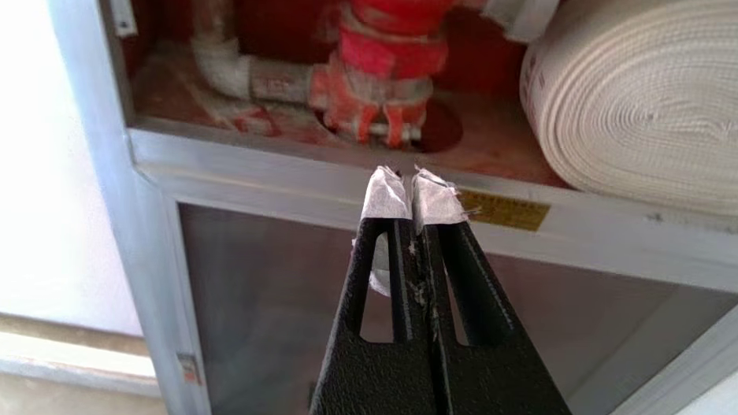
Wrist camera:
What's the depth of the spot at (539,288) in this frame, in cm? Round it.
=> Approximately 50 cm.
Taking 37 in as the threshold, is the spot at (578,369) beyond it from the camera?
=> No.
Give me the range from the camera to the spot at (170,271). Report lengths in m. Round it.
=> Somewhere near 0.54 m.
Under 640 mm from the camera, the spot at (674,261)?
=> Yes.
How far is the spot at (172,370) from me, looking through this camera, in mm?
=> It's about 704 mm away.
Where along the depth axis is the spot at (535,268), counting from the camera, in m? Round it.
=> Approximately 0.48 m.
